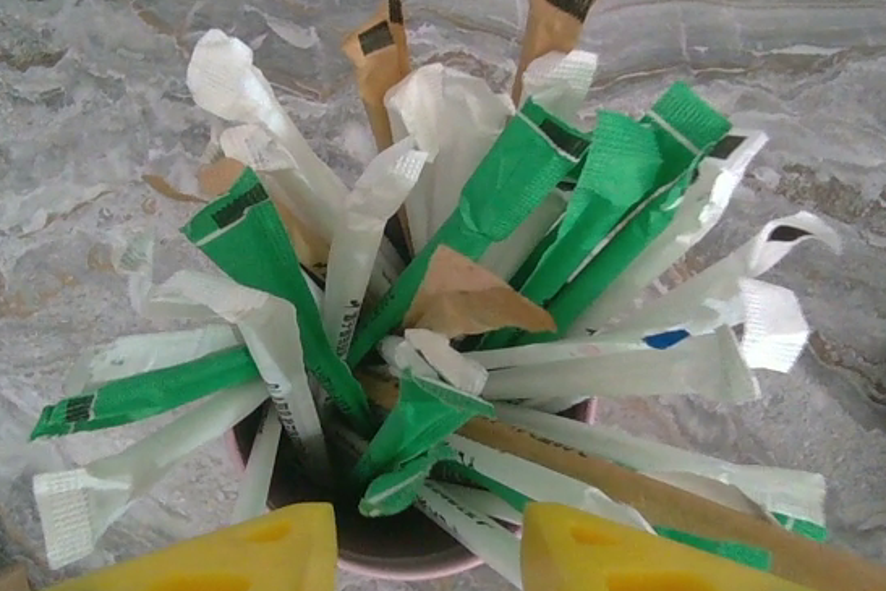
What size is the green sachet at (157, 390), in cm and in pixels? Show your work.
Physical span ≈ 3.9 cm
Edges: (36, 425), (254, 364)
Apparent span = sqrt((254 - 36)^2 + (425 - 364)^2) = 226 px
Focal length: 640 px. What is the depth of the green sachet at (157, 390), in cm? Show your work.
Distance from the camera = focal length * physical span / apparent span = 640 * 3.9 / 226 = 11.0 cm
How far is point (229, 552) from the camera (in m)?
0.073
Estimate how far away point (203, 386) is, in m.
0.120
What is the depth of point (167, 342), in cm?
11.6
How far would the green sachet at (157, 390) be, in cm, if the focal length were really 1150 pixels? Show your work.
Distance from the camera = focal length * physical span / apparent span = 1150 * 3.9 / 226 = 19.8 cm
